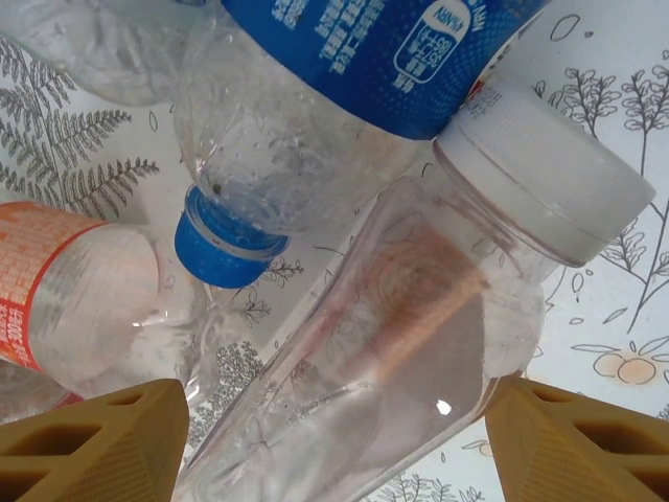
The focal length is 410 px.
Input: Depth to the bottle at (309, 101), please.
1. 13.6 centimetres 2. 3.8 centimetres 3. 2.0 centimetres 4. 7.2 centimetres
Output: 4
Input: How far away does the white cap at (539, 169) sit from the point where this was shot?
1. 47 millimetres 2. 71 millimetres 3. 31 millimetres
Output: 2
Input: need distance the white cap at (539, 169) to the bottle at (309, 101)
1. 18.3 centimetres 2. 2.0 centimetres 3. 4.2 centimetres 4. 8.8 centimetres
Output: 3
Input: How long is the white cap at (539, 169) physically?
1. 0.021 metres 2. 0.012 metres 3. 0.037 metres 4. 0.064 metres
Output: 3
